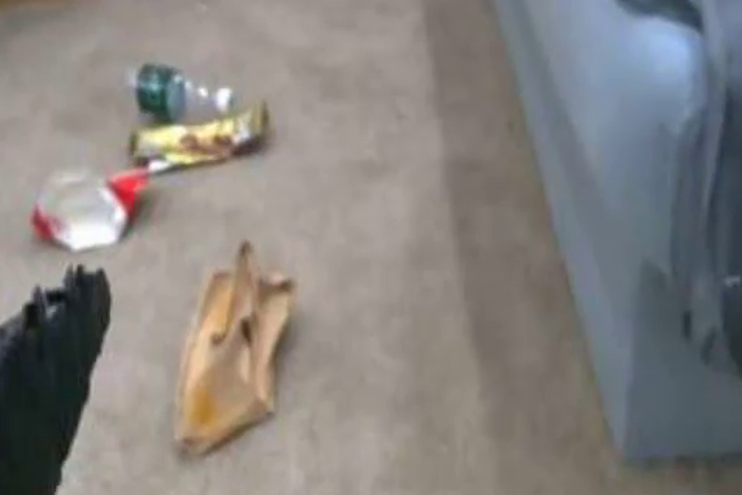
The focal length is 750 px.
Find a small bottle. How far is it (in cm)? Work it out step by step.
Pixel: (168, 95)
Edges: (134, 93), (232, 93)
Span in the image = 232 - 134 = 98 px
Physical span ~ 15.3 cm
Depth = focal length * physical span / span in the image = 750 * 15.3 / 98 = 117.1 cm
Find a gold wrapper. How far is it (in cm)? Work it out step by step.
Pixel: (163, 146)
Edges: (131, 155), (267, 126)
Span in the image = sqrt((267 - 131)**2 + (155 - 126)**2) = 139 px
Physical span ~ 20.3 cm
Depth = focal length * physical span / span in the image = 750 * 20.3 / 139 = 109.5 cm
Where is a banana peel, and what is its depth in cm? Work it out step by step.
Pixel: (225, 390)
Edges: (185, 341), (273, 358)
Span in the image = sqrt((273 - 185)**2 + (358 - 341)**2) = 90 px
Physical span ~ 9.3 cm
Depth = focal length * physical span / span in the image = 750 * 9.3 / 90 = 77.5 cm
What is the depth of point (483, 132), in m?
1.063
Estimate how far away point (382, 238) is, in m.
0.928
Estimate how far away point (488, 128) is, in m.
1.074
